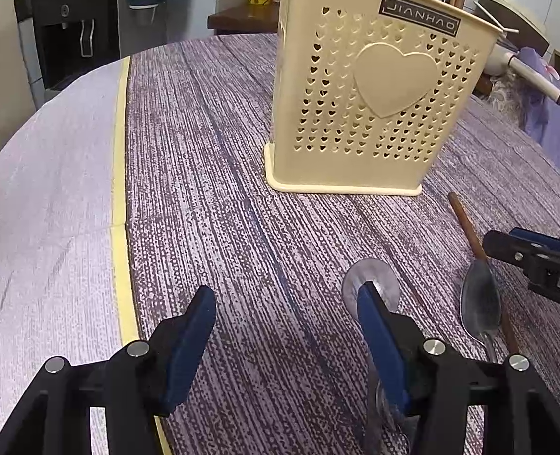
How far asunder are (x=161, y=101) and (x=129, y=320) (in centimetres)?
24.3

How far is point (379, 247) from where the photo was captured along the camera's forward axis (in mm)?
196

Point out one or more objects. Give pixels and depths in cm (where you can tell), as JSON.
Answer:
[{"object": "water dispenser", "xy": [72, 12]}, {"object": "cream utensil holder", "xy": [374, 91], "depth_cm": 16.1}, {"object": "brown chopstick", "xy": [466, 225], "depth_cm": 21.8}, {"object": "yellow strip", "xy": [118, 175], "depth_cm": 21.3}]

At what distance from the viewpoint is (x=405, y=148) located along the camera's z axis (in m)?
0.200

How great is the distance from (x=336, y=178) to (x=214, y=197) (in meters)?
0.089

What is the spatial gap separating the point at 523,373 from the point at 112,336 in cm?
17.4

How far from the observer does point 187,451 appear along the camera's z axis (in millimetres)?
106

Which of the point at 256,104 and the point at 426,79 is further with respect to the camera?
the point at 256,104

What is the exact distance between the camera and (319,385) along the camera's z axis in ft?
0.445

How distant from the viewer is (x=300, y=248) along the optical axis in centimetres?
19.0

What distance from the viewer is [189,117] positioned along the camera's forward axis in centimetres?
27.4

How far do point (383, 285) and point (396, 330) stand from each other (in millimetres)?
89

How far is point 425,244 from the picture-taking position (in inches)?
8.00

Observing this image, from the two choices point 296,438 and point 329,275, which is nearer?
point 296,438

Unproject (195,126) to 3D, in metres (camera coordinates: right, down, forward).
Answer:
(-0.080, -0.094, 0.266)

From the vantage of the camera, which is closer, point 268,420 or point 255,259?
point 268,420

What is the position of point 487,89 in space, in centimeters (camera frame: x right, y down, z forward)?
(55.5, -36.1, 60.9)

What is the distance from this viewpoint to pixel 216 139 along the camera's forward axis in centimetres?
25.5
